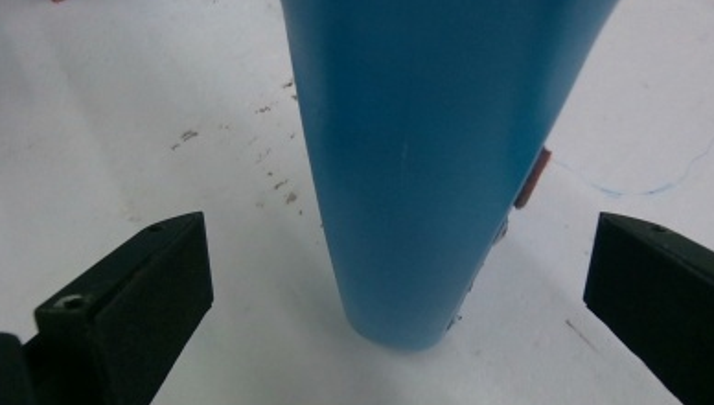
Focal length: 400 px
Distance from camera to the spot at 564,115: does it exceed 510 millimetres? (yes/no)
no

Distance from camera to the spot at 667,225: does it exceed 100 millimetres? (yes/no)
yes

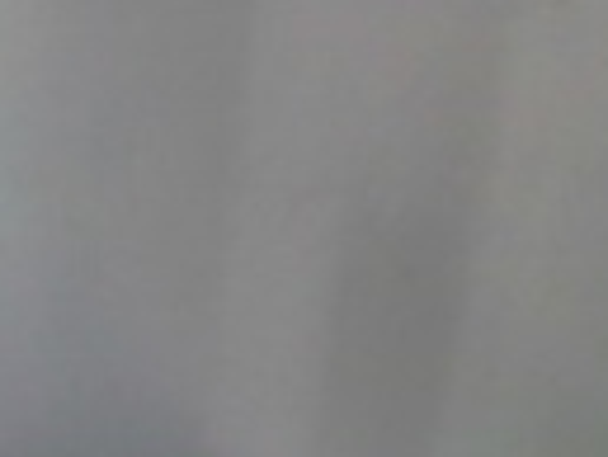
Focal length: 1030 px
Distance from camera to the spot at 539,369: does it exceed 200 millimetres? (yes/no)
yes

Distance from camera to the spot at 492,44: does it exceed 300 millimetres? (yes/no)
no

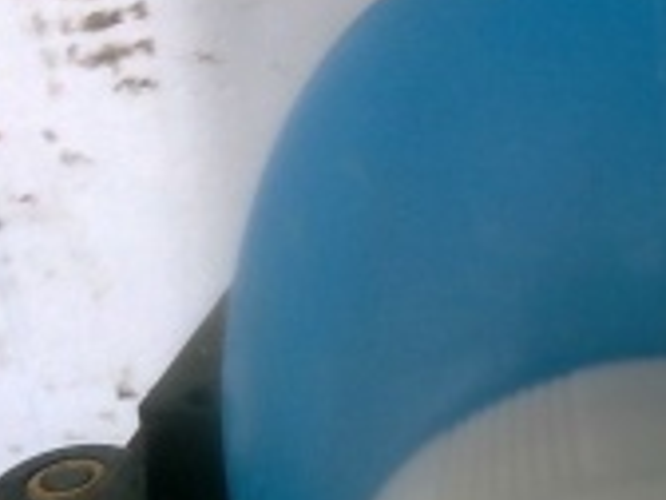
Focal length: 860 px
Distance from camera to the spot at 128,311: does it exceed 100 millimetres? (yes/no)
yes

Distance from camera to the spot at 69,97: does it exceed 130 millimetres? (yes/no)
yes

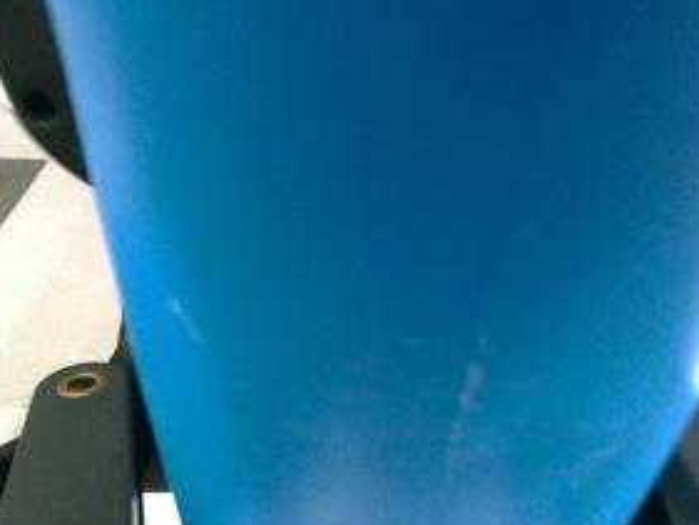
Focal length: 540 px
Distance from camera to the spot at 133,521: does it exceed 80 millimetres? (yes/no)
no

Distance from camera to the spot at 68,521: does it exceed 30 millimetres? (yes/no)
yes

